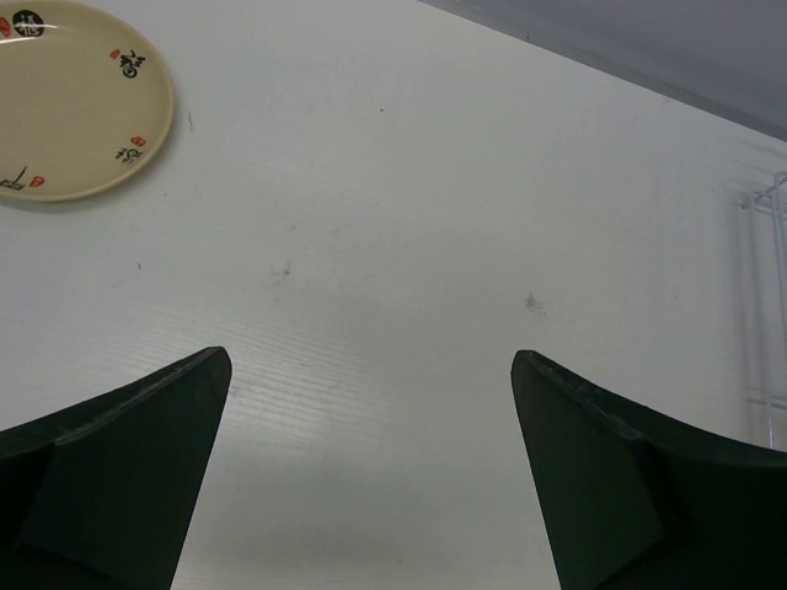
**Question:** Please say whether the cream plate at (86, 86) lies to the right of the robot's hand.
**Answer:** no

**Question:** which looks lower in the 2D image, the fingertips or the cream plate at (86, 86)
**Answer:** the fingertips

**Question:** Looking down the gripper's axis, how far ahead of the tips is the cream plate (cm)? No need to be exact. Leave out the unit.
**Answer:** 25

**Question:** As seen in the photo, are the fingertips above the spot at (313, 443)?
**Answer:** yes

